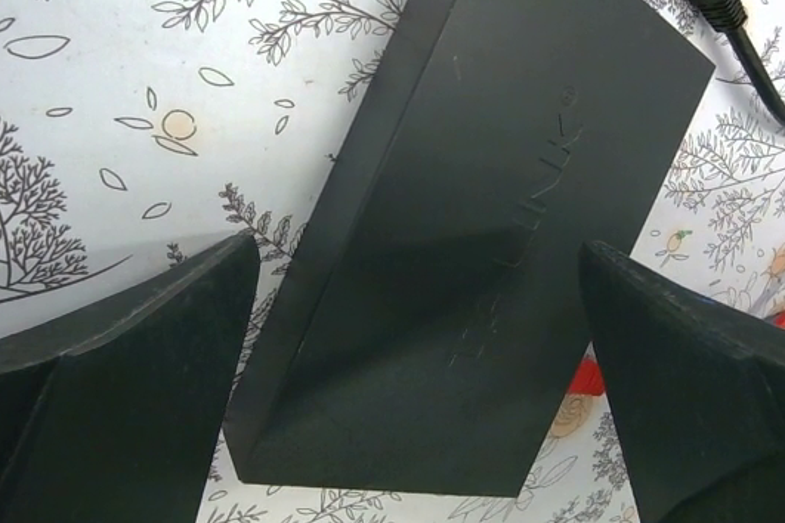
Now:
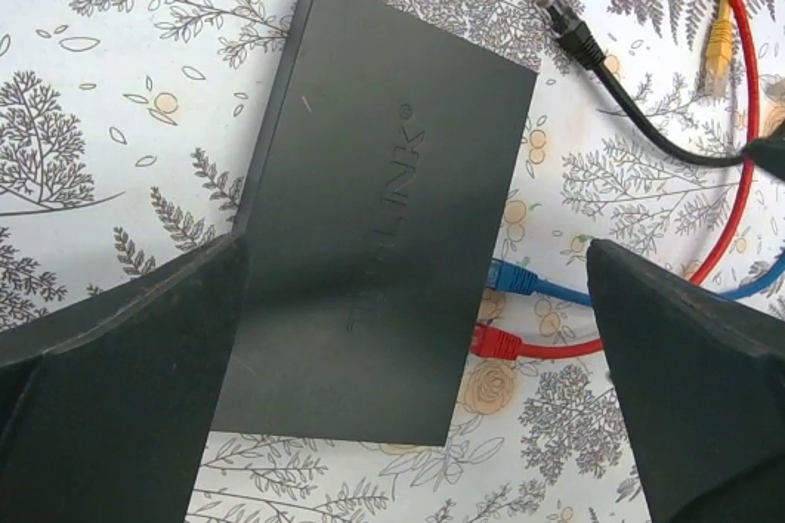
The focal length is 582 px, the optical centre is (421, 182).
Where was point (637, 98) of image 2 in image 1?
[763, 60]
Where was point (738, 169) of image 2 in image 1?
out of view
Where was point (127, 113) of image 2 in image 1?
[124, 145]
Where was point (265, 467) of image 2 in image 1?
out of view
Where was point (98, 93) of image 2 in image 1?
[76, 121]
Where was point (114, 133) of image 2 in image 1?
[107, 177]
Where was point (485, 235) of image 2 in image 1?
hidden
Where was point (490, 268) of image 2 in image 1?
hidden
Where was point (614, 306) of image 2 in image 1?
on the gripper
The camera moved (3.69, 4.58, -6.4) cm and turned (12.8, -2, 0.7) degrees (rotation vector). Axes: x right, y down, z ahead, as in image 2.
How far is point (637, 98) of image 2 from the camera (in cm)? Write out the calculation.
Match in image 1: (763, 60)
Lens distortion: small
With the camera's turn undone = (763, 60) rotated by (-12.8, 2, -0.7) degrees = (782, 186)
Shift in x = 782 − 637 = 145 px
Pixels from centre = 782 − 421 = 361 px
Depth = (focal length × move right − pixels from centre × move ahead) / shift = (582 × 3.69 − 361 × (-6.4)) / 145 = (2147.58 − (-2310.4)) / 145 = 4457.98 / 145 = 30.7 cm
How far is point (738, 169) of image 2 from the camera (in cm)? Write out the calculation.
Match in image 1: out of view, so can't triangulate
Estimated depth ≈ 34.8 cm
